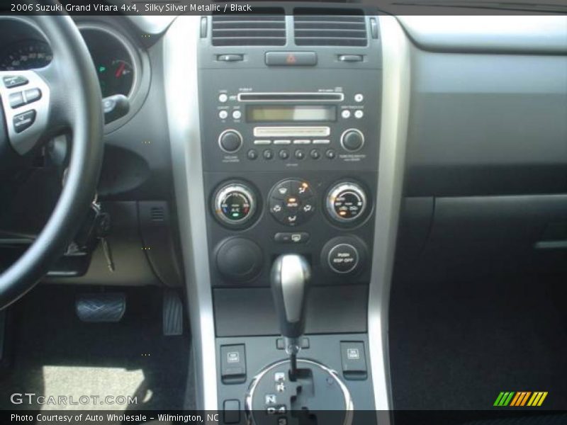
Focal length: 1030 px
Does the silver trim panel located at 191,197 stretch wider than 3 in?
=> No.
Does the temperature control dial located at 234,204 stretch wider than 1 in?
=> Yes.
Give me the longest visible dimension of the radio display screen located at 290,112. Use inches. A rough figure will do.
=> About 4 in.
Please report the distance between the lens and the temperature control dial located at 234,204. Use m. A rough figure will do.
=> About 1.28 m.
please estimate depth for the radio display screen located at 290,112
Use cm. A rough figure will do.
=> About 126 cm.
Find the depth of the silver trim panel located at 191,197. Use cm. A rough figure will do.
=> About 129 cm.
